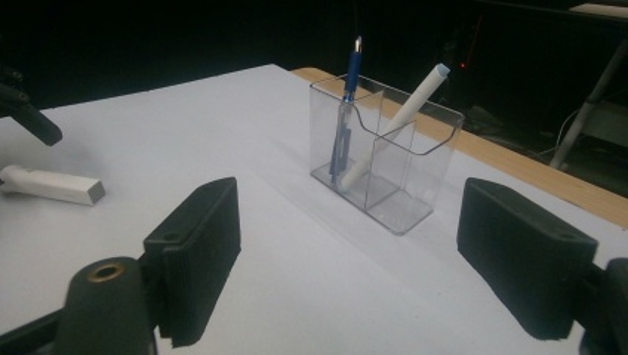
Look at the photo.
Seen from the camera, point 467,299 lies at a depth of 23.6 cm.
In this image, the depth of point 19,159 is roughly 36.1 cm.
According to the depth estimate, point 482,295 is 24.0 cm from the camera.
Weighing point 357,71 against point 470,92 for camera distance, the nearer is point 357,71.
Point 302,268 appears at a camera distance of 25.5 cm.
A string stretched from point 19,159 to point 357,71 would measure 38.7 cm.
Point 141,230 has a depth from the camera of 28.2 cm.
